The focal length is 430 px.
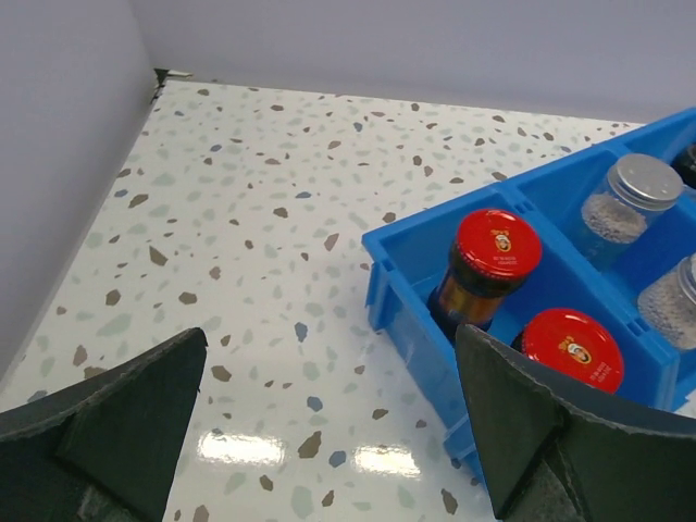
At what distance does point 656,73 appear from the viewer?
627 mm

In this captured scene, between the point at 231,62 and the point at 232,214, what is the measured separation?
0.300m

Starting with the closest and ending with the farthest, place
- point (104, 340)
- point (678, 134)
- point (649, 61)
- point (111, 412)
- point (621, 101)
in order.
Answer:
point (111, 412)
point (104, 340)
point (678, 134)
point (649, 61)
point (621, 101)

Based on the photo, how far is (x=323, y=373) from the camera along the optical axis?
40.2cm

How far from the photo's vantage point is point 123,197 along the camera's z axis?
506mm

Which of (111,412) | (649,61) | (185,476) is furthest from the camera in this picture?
(649,61)

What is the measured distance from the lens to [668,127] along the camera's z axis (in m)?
0.486

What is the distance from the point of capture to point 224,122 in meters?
0.596

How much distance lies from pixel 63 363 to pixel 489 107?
679 mm

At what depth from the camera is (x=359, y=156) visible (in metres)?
0.575

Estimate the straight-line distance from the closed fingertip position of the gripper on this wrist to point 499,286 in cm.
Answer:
21.4

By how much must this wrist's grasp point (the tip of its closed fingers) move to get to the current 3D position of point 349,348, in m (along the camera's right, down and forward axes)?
(0.003, 0.058, 0.270)

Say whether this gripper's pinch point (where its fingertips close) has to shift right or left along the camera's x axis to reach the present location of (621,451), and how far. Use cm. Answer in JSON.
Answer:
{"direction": "right", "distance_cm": 4.5}

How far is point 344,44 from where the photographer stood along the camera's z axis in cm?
61.9

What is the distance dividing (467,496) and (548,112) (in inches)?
23.92

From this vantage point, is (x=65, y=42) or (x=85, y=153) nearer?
(x=65, y=42)

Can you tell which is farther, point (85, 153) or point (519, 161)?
point (519, 161)

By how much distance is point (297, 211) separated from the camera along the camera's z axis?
513mm

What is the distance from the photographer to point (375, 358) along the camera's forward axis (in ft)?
1.360

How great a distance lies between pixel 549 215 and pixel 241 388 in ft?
1.257

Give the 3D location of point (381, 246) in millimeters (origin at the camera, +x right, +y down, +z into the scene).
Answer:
(22, -15, 353)

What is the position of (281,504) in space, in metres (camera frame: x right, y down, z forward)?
(-0.060, 0.193, 0.339)

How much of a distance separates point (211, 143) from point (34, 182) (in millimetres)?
210

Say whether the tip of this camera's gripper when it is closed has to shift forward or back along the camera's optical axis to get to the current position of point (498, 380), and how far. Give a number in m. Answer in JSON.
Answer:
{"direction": "back", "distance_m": 0.042}

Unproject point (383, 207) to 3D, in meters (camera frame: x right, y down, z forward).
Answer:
(0.035, -0.071, 0.526)

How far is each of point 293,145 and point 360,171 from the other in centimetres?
10.2
